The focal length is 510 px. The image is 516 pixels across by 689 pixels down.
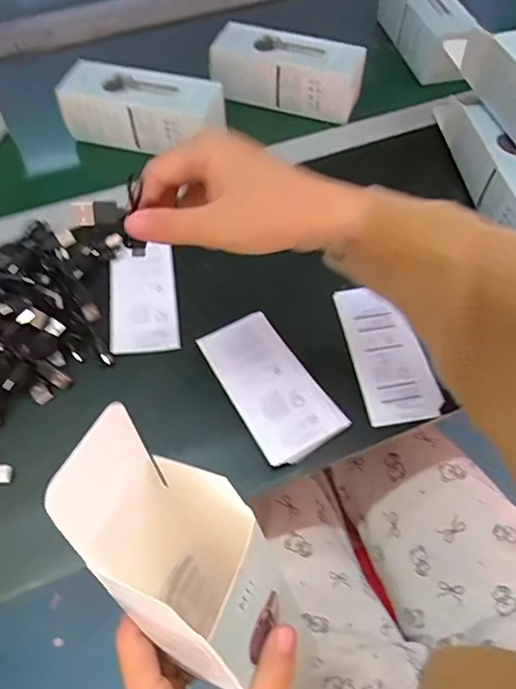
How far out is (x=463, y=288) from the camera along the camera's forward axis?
0.293 meters

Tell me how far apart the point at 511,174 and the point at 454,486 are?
29.4 centimetres

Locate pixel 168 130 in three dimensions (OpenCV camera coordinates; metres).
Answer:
(-0.092, -0.221, 0.528)

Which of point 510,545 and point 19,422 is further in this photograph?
point 510,545

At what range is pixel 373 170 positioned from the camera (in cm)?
53.1

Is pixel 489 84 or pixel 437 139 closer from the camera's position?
pixel 489 84

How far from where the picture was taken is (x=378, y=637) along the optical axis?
1.507 ft

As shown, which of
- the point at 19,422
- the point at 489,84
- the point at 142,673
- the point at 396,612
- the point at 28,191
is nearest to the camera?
the point at 142,673

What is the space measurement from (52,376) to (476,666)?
1.254ft

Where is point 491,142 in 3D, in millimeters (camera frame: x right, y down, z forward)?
(212, -184, 465)

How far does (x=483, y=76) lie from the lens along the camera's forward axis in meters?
0.471

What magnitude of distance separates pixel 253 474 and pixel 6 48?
2.171 feet

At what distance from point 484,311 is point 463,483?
266 mm

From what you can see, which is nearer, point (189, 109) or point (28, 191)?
point (189, 109)

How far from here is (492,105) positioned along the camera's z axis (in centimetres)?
47.5

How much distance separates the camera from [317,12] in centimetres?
67.7

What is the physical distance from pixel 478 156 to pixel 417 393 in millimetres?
243

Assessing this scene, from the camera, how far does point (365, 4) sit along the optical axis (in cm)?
69.8

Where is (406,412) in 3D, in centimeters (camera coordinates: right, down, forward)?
(11.7, 5.4, 40.1)

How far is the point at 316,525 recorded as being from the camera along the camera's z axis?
19.95 inches

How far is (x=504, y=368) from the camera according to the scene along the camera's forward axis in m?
0.315

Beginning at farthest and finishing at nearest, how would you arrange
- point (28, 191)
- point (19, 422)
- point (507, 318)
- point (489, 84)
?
point (28, 191)
point (489, 84)
point (19, 422)
point (507, 318)

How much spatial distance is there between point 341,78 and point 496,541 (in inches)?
19.30
